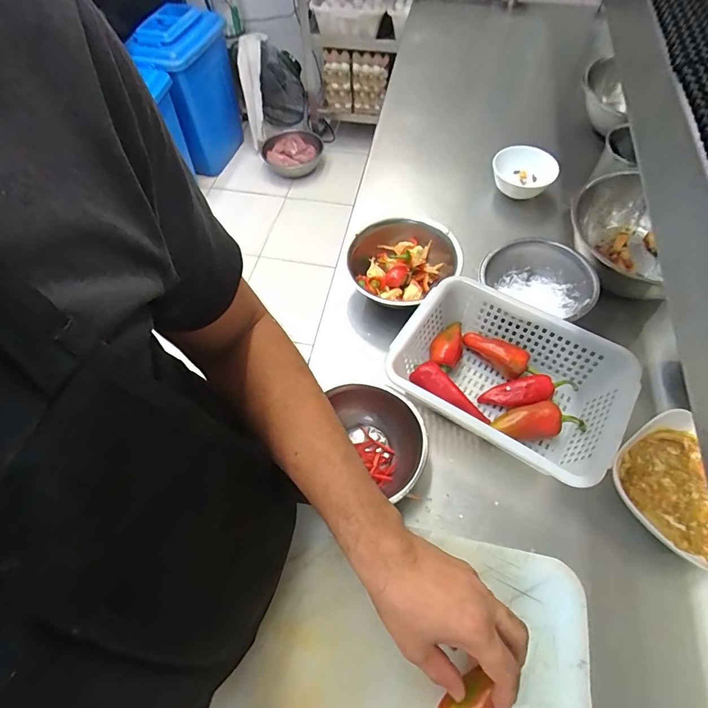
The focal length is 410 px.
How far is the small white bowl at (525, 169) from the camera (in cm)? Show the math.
Edge pixels: (492, 172), (559, 172)
Physical size: about 12.0 cm
Size in the image = 559 - 492 = 67 px
Distance = focal length * physical size / size in the image = 410 * 12.0 / 67 = 73.4 cm
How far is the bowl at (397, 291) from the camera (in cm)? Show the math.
Edge pixels: (346, 263), (463, 263)
Physical size: about 17.9 cm
Size in the image = 463 - 346 = 117 px
Distance = focal length * physical size / size in the image = 410 * 17.9 / 117 = 62.7 cm
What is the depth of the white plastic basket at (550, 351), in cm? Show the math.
Edge pixels: (407, 322), (625, 432)
Physical size: about 31.4 cm
Size in the image = sqrt((625 - 407)^2 + (432 - 322)^2) = 244 px
Distance = focal length * physical size / size in the image = 410 * 31.4 / 244 = 52.8 cm
